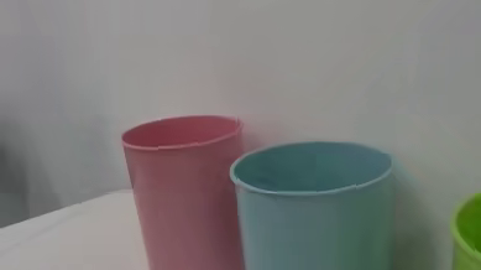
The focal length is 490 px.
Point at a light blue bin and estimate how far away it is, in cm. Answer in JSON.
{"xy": [315, 238], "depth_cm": 43.6}
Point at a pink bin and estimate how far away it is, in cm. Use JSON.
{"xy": [184, 195], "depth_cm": 60.4}
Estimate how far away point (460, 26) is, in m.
0.441
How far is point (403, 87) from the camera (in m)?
0.504
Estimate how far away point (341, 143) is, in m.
0.552
